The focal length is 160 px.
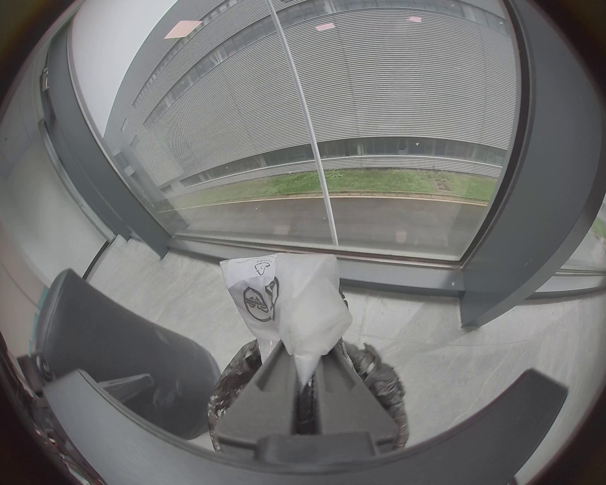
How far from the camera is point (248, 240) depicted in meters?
0.61

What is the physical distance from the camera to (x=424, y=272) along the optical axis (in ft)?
1.20

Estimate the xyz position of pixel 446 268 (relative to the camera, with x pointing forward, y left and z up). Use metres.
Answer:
(0.350, -0.387, -0.067)

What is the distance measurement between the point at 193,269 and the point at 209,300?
0.23 m

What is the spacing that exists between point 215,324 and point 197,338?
8.7 cm

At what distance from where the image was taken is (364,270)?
16.76 inches

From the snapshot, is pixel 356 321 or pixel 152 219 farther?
pixel 152 219

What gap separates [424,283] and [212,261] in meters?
0.78

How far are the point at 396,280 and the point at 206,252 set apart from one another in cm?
72.5

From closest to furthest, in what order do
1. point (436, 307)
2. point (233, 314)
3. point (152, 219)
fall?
point (436, 307) → point (233, 314) → point (152, 219)

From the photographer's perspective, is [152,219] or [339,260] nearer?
[339,260]

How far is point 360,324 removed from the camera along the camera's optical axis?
38.1cm

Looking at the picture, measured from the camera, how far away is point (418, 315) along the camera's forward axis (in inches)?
13.54

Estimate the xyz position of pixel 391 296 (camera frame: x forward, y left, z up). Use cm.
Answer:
(40.1, -24.1, -14.4)

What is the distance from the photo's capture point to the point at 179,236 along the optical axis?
827 mm

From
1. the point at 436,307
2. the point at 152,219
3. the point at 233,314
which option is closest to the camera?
the point at 436,307

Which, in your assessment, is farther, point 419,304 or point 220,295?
point 220,295

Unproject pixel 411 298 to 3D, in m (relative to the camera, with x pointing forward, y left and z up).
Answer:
(0.378, -0.290, -0.148)

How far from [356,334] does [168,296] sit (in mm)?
803

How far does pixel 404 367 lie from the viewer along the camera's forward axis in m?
0.28

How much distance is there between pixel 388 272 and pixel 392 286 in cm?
4.0

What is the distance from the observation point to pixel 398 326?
0.34m

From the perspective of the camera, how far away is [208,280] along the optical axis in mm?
612
